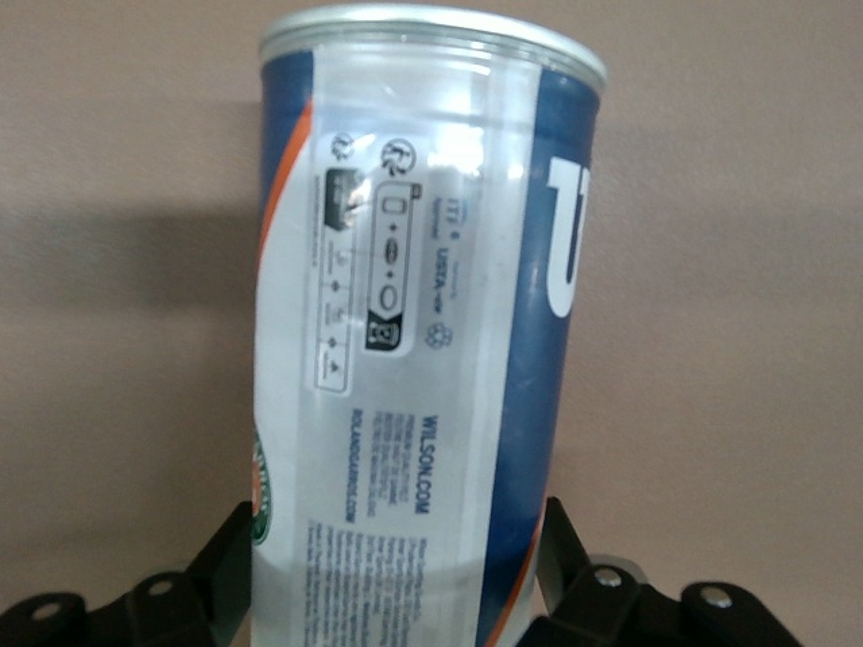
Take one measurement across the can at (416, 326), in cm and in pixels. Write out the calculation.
Physical size ~ 6.2 cm
Edges: (257, 324), (568, 329)
Apparent size = sqrt((568 - 257)**2 + (329 - 324)**2) = 311 px
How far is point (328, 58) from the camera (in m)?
0.085
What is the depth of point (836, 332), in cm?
17.3
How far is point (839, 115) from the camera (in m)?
0.158
